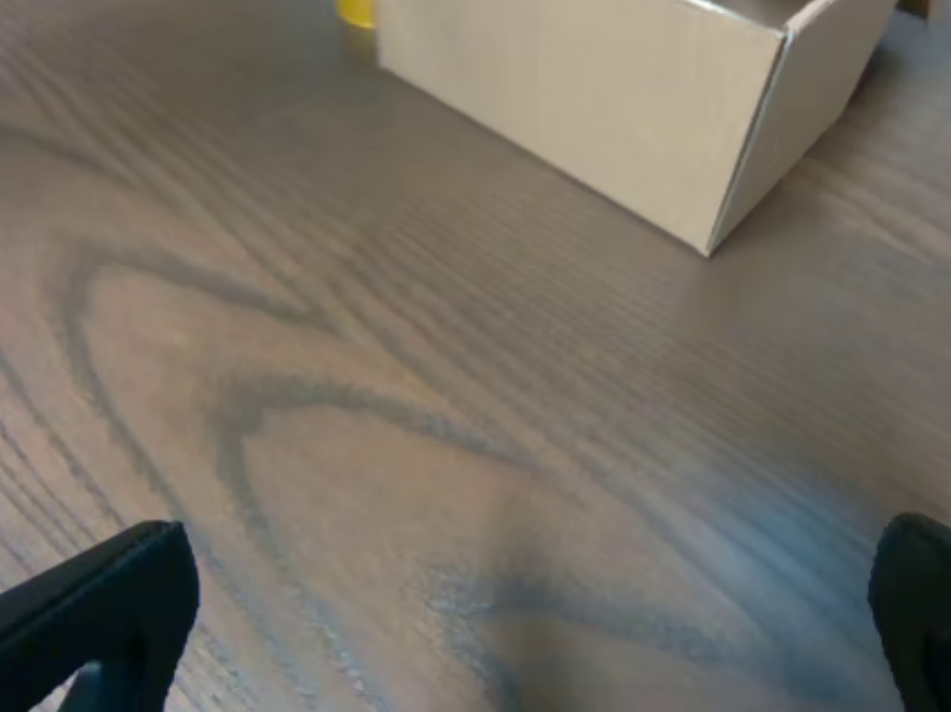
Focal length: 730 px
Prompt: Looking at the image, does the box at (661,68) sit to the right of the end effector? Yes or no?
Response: yes

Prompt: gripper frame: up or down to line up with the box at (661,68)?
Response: up

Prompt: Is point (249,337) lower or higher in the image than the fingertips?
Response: higher

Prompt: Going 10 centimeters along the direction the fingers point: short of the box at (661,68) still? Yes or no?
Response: yes

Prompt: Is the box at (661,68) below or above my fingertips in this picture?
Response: above

